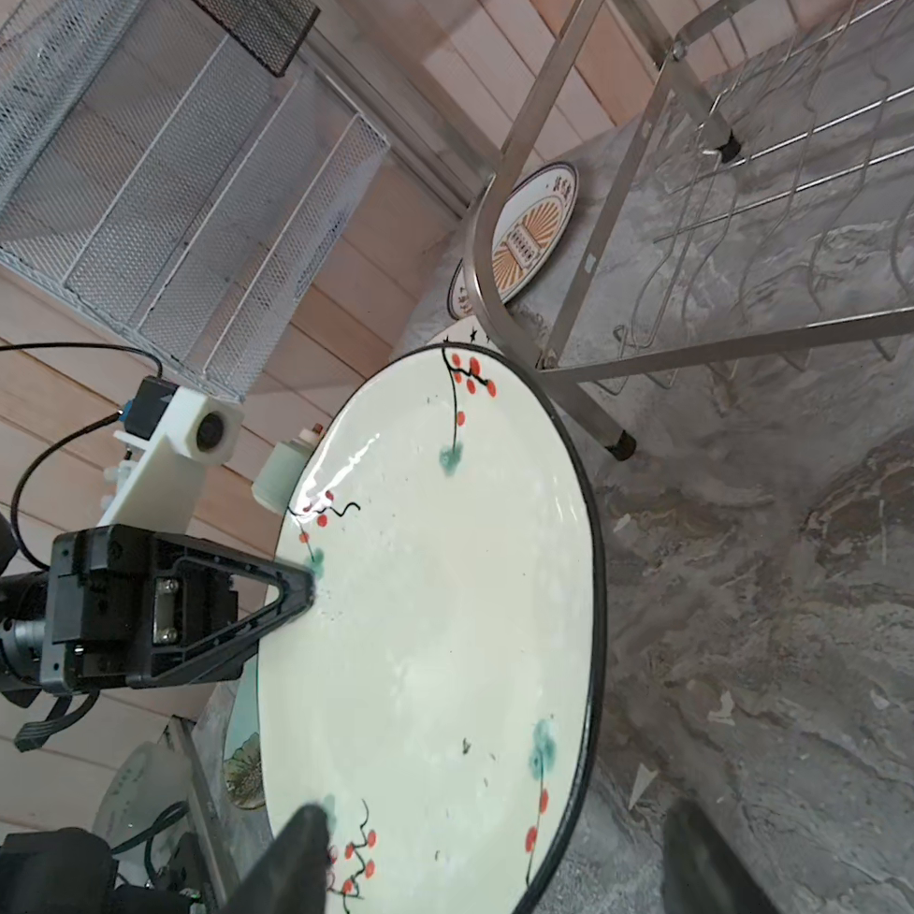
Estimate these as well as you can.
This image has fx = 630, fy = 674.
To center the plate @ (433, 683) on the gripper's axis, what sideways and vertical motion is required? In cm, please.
1.8 cm left, 6.6 cm down
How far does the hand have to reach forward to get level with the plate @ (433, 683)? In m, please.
0.100 m
